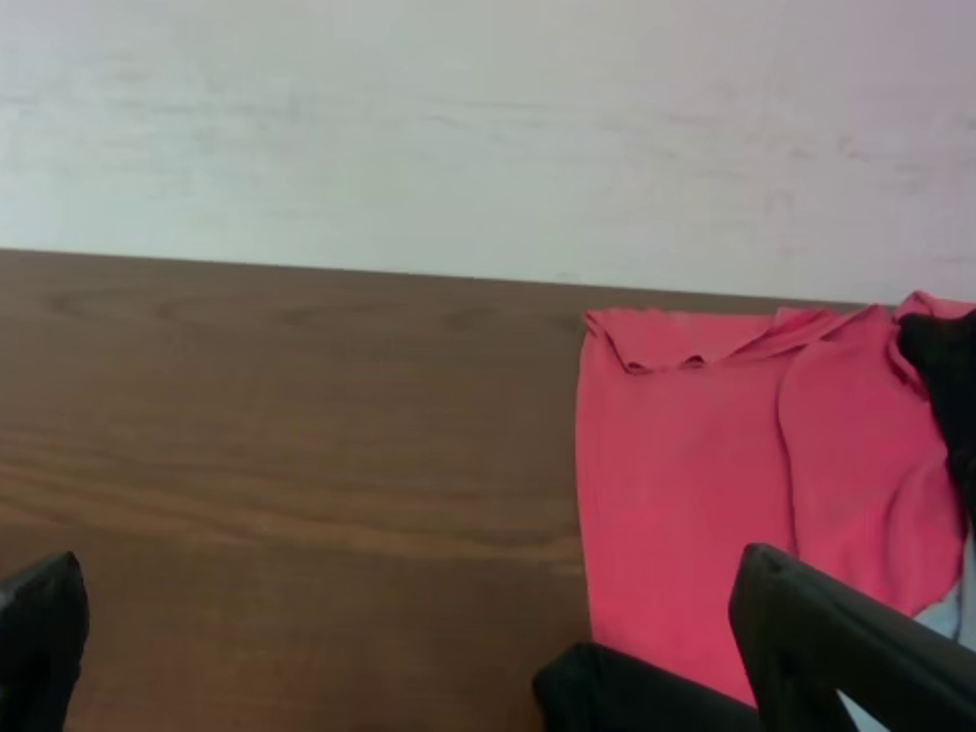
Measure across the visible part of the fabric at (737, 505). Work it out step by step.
True size ≈ 20.1 cm
Edge pixels: (580, 507), (956, 504)
Apparent size = √((956 − 580)² + (507 − 504)²) = 376 px
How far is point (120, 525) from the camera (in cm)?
33.0
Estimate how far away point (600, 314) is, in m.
0.515
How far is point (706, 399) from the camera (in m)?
0.434
